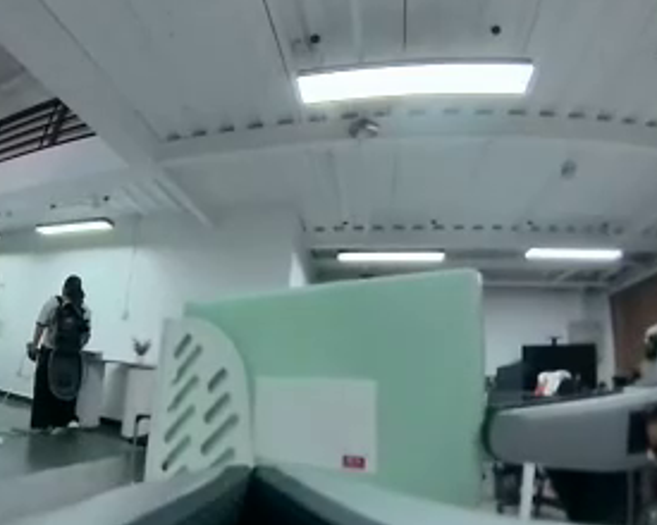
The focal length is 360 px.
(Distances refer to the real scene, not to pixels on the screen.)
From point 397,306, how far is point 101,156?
345.4 cm

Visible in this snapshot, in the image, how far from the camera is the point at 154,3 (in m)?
1.581

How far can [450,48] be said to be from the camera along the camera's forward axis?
78.50 inches

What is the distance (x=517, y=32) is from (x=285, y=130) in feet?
5.294

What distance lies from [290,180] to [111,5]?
2.075 m

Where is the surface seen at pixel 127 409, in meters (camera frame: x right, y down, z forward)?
(-1.760, 1.333, 2.728)

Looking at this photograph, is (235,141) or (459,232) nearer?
(235,141)

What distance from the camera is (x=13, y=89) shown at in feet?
11.099

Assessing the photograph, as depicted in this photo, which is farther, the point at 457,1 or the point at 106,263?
the point at 106,263

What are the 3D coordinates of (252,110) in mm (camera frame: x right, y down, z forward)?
(-514, -1101, 2463)

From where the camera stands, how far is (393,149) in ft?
9.593

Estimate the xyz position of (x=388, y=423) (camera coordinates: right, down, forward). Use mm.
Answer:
(36, 90, 196)

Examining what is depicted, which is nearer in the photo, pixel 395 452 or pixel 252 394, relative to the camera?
pixel 395 452

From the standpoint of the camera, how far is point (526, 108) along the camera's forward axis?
2.427 metres

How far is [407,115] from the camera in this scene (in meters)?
2.545

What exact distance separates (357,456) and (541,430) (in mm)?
100

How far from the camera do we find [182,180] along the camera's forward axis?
3029 millimetres

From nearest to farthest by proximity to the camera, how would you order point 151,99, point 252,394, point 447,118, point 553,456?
1. point 553,456
2. point 252,394
3. point 151,99
4. point 447,118

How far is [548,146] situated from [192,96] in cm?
278.1

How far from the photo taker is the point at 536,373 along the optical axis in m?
4.776

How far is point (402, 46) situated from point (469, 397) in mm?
2273

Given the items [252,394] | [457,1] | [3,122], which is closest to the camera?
[252,394]

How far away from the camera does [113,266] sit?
3.569 m
